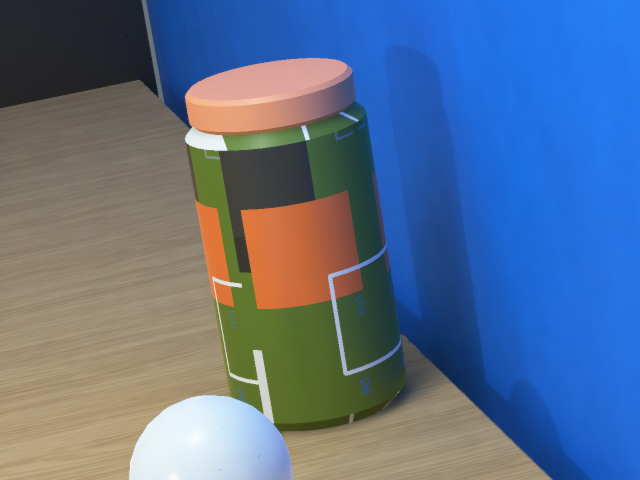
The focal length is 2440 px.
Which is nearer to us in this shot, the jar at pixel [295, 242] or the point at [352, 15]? the jar at pixel [295, 242]
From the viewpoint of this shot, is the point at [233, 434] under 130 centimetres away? yes
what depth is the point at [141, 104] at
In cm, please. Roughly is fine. roughly 171 centimetres
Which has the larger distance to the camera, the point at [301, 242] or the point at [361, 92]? the point at [361, 92]
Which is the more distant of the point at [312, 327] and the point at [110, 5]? the point at [110, 5]
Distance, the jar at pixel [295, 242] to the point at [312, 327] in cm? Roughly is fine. roughly 4 centimetres
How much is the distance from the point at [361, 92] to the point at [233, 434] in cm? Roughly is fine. roughly 34 centimetres
